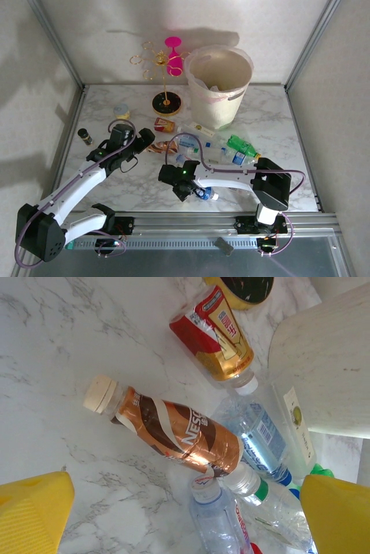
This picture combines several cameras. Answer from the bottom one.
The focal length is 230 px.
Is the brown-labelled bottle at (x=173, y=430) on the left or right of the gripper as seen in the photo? left
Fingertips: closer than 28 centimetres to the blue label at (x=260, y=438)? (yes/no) yes
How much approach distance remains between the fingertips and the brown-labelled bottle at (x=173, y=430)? 10.3 centimetres
